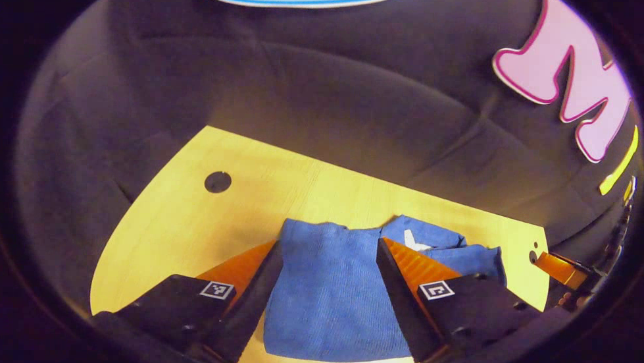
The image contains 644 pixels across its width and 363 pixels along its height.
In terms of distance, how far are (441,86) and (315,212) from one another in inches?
11.95

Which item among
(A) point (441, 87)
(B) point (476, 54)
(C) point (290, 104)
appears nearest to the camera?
(B) point (476, 54)

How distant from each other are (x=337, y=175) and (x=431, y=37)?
34.0 cm

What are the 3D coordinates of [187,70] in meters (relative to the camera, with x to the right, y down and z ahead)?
(-0.256, -0.227, 0.280)

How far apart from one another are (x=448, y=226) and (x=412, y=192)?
0.404 feet

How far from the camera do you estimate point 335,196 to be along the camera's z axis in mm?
406

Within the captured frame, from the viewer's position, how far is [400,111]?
0.849 feet

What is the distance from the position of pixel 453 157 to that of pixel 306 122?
0.263 metres

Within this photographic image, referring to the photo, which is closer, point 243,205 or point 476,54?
point 476,54

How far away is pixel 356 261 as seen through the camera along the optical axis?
31.4cm

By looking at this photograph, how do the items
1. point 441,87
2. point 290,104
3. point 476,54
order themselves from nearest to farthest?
point 476,54, point 441,87, point 290,104

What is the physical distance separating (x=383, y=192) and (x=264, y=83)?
0.328m

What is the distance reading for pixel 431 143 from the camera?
295 millimetres

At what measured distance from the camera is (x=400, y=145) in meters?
0.326

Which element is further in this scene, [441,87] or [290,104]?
[290,104]

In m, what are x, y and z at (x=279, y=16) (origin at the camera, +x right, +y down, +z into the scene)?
(-0.056, -0.228, 0.178)

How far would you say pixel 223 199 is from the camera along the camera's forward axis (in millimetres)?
360

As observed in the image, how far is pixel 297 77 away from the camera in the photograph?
256 mm

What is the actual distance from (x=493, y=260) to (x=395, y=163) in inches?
14.18

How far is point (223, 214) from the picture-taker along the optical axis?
341 millimetres

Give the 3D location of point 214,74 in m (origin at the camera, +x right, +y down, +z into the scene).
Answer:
(-0.188, -0.203, 0.282)

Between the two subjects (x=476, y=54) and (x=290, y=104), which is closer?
(x=476, y=54)

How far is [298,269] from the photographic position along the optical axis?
11.37 inches
